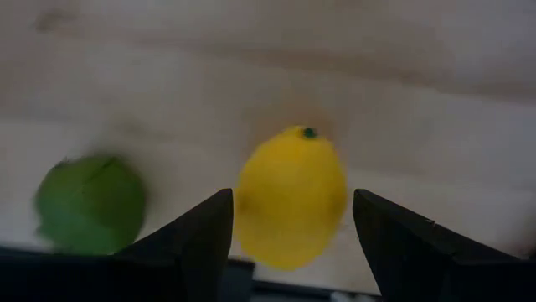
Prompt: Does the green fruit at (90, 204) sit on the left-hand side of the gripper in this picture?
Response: yep

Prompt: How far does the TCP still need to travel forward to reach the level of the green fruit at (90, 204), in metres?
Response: 0.011 m

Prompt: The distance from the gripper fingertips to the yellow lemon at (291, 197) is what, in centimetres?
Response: 0.6 cm

